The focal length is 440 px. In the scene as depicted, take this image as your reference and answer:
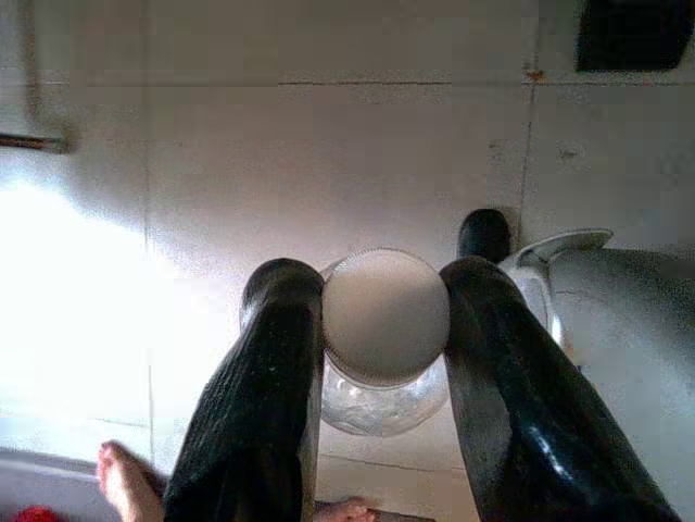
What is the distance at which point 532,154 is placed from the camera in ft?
2.002

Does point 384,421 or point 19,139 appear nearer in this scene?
point 384,421

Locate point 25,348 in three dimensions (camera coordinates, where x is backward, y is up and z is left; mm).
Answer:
(-839, -168, 634)

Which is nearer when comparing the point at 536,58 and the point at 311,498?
the point at 311,498

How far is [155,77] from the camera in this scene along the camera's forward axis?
703 mm

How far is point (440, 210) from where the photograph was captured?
642mm

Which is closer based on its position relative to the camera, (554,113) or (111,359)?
(554,113)

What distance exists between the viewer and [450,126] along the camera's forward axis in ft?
2.049

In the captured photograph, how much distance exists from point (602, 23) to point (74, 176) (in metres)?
0.839

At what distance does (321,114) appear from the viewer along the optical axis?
2.156 ft

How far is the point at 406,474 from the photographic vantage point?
2.236ft

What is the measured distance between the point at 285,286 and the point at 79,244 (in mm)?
840

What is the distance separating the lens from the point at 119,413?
2.704ft

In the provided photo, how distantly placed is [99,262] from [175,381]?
0.823ft

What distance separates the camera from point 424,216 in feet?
2.120

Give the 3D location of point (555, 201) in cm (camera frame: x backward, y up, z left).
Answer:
(-61.3, 8.3, -28.3)

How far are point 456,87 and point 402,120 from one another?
0.284 ft
